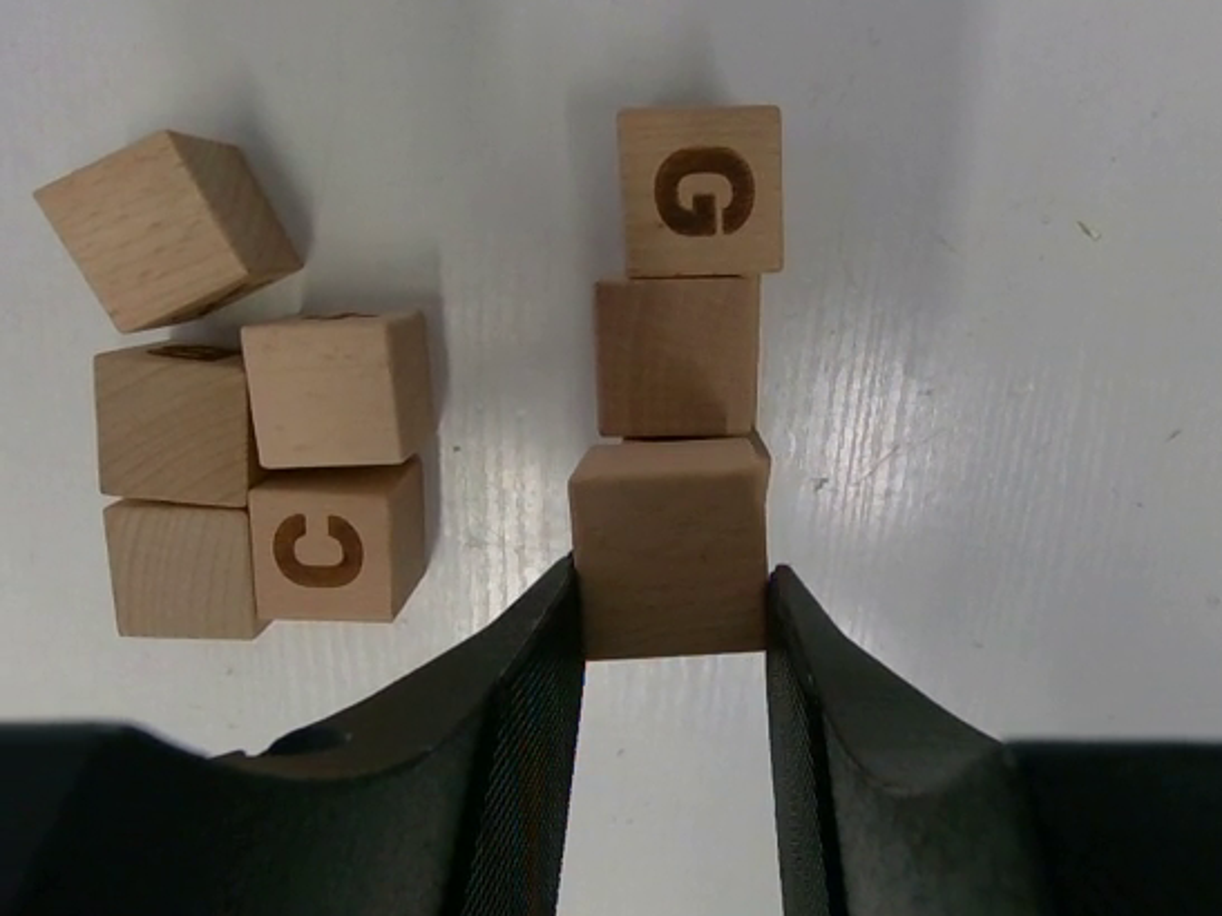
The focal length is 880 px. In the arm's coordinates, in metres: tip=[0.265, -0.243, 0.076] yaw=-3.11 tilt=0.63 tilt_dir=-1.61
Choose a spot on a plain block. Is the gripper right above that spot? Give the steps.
Plain block: pixel (666, 514)
Spot straight below the gripper: (677, 580)
Gap right in the picture ≈ -0.002 m
Gap up in the picture ≈ 0.013 m
Picture right, in the arm's axes = (cos(yaw), sin(yaw)) = (cos(-3.11), sin(-3.11)) = (-1.000, -0.032)
Picture up, in the arm's axes = (-sin(yaw), cos(yaw)) = (0.032, -1.000)
Move = gap right × picture right + gap up × picture up = -0.002 × (-1.000, -0.032) + 0.013 × (0.032, -1.000) = (0.002, -0.013) m
Goal = tip + move = (0.265, -0.243) + (0.002, -0.013) = (0.267, -0.256) m
Distance to move = √(0.002² + (-0.013)²) = 0.013 m
Lined up (within 0.02 m)? 0.013 < 0.02, so yes
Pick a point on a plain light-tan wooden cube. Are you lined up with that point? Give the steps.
Plain light-tan wooden cube: pixel (340, 387)
Spot straight below the gripper: (677, 580)
Gap right in the picture ≈ -0.069 m
Gap up in the picture ≈ 0.027 m
Picture right, in the arm's axes = (cos(yaw), sin(yaw)) = (cos(-3.11), sin(-3.11)) = (-1.000, -0.032)
Picture up, in the arm's axes = (-sin(yaw), cos(yaw)) = (0.032, -1.000)
Move = gap right × picture right + gap up × picture up = -0.069 × (-1.000, -0.032) + 0.027 × (0.032, -1.000) = (0.070, -0.025) m
Goal = tip + move = (0.265, -0.243) + (0.070, -0.025) = (0.335, -0.268) m
Distance to move = √(0.070² + (-0.025)²) = 0.074 m
Lined up (within 0.02 m)? 0.074 ≥ 0.02, so no
